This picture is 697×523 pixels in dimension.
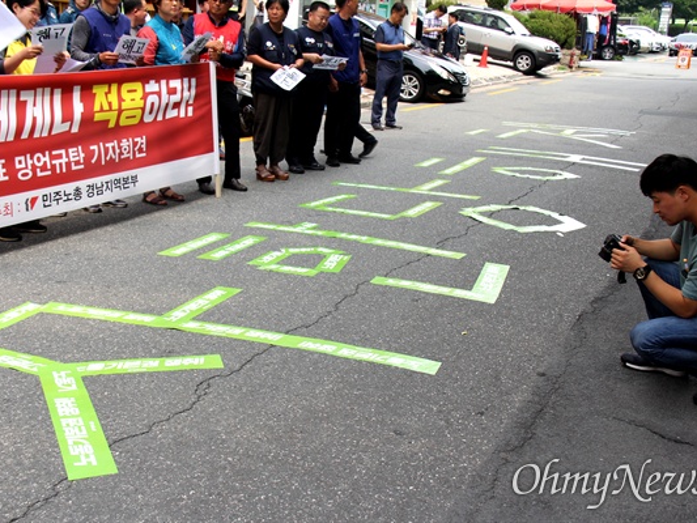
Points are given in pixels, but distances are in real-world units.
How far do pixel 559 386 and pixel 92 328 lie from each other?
248 cm

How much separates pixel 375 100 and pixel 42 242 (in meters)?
7.44

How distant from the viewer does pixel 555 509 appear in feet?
9.73

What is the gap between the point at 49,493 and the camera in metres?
2.91

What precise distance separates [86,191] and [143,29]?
1680mm

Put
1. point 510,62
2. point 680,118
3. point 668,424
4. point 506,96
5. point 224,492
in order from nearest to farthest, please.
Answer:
1. point 224,492
2. point 668,424
3. point 680,118
4. point 506,96
5. point 510,62

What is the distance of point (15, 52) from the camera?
6103 mm

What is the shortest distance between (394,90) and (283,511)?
10484 mm

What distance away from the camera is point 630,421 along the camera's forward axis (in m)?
3.65

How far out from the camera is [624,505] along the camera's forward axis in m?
3.01

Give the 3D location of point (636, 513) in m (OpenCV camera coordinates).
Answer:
(1.05, 0.92, 2.96)

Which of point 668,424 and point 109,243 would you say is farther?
point 109,243

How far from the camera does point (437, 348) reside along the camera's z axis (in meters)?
4.34

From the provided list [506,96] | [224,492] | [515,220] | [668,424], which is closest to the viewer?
[224,492]

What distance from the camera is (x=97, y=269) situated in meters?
5.41

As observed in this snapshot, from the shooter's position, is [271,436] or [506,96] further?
[506,96]

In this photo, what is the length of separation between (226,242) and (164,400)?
2.64 metres

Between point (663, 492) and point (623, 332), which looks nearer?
point (663, 492)

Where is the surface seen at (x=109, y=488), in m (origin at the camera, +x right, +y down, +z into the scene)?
(-0.88, 0.83, 2.96)

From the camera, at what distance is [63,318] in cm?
454

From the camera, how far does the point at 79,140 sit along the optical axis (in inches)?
243

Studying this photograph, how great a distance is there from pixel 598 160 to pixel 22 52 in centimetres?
738

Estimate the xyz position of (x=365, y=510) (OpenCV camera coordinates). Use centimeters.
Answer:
(6, 89, 290)
